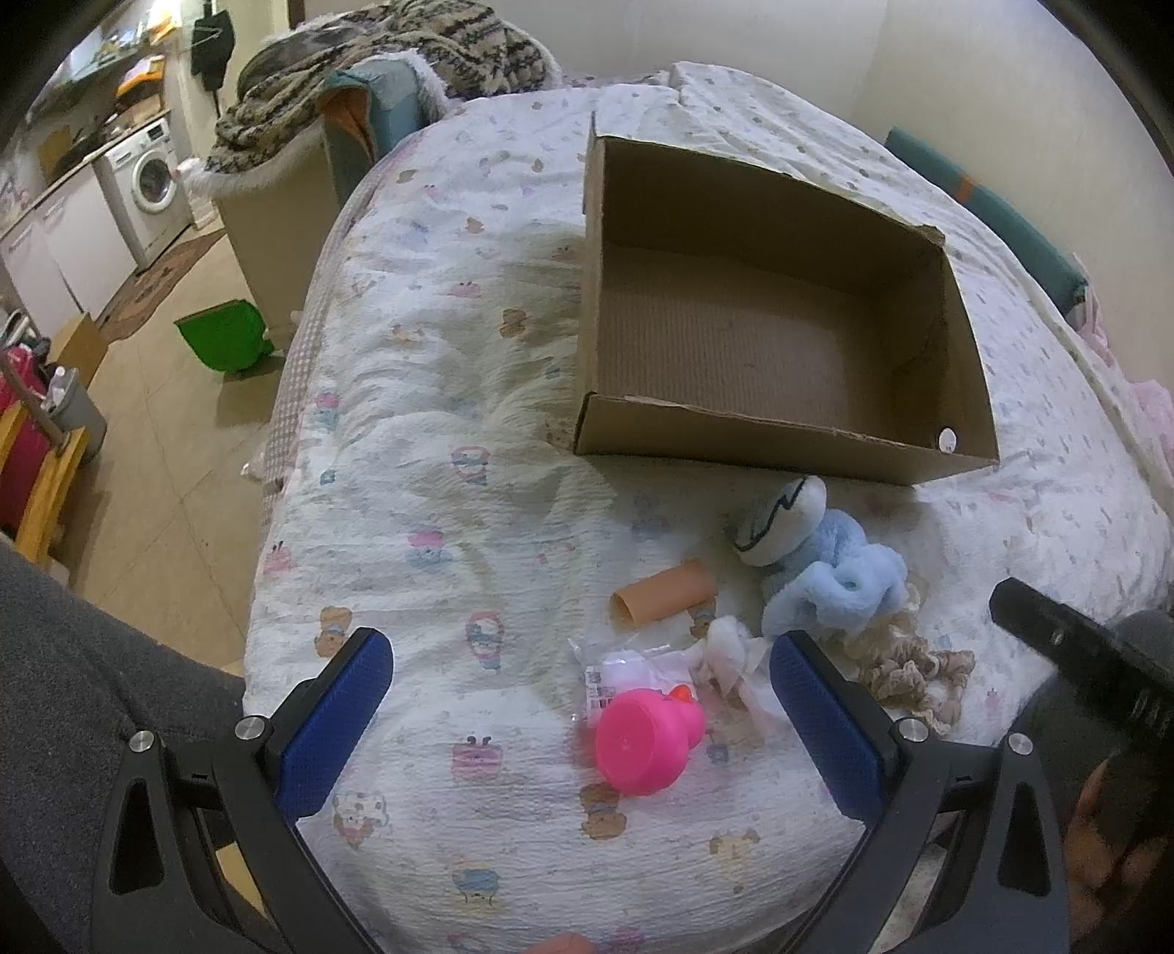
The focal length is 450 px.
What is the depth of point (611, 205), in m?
0.268
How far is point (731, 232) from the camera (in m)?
0.281
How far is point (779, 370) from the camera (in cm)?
30.1
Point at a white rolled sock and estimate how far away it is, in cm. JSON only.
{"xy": [782, 518], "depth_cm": 20.2}
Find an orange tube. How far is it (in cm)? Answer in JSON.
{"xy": [665, 591], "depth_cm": 22.2}
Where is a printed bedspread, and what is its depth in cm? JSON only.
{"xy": [456, 412], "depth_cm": 28.2}
